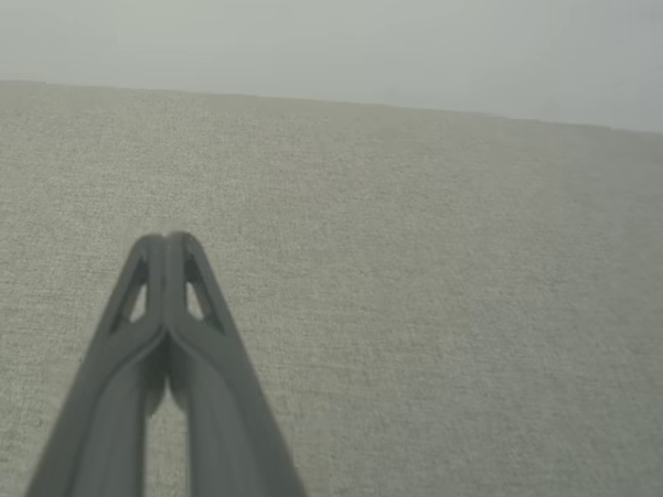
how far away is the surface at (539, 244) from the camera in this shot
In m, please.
0.348 m
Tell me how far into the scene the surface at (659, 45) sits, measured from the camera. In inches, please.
29.2 in
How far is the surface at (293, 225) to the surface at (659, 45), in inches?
25.1 in
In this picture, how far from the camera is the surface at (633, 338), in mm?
301 mm
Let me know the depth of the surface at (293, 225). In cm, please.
31.4 cm
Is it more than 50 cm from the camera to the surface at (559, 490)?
no
